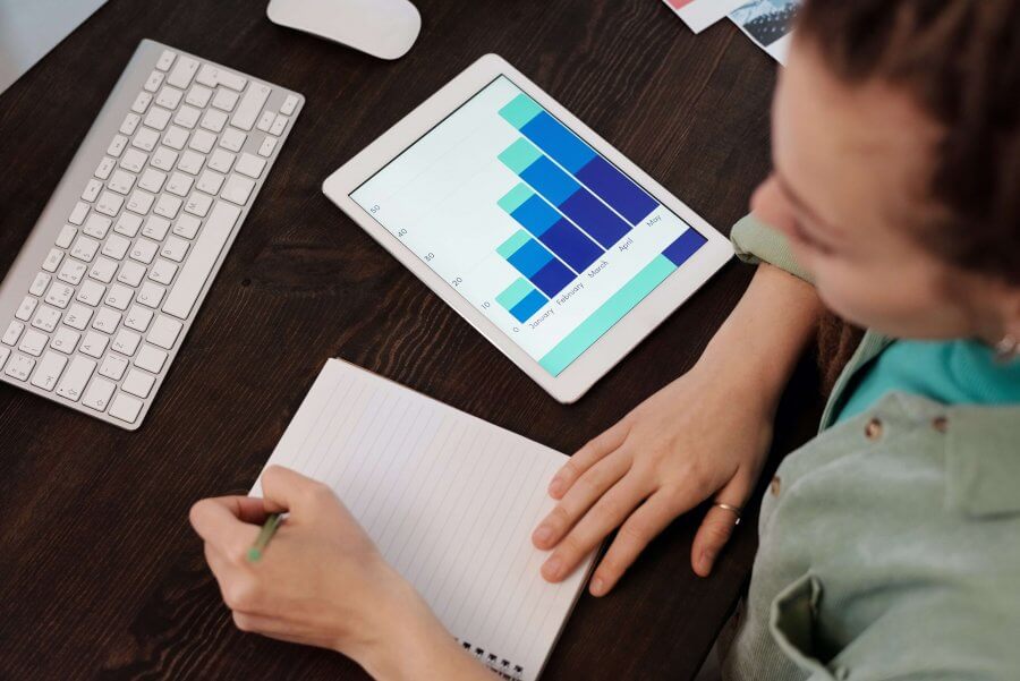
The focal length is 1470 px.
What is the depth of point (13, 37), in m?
1.124
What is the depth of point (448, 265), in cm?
106.6
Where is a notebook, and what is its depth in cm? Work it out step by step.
Location: (442, 509)
Opposite edges: (320, 373), (558, 635)
Apparent span = sqrt((558 - 320)^2 + (635 - 373)^2) = 354 px
Real span ≈ 24.2 cm
Distance from the camera = focal length * real span / apparent span = 1470 * 24.2 / 354 = 100.5 cm
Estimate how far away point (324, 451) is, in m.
1.016
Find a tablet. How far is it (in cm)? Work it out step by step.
Location: (527, 224)
Opposite edges: (384, 136), (673, 309)
Apparent span = sqrt((673 - 384)^2 + (309 - 136)^2) = 337 px
Real span ≈ 24.7 cm
Distance from the camera = focal length * real span / apparent span = 1470 * 24.7 / 337 = 107.7 cm
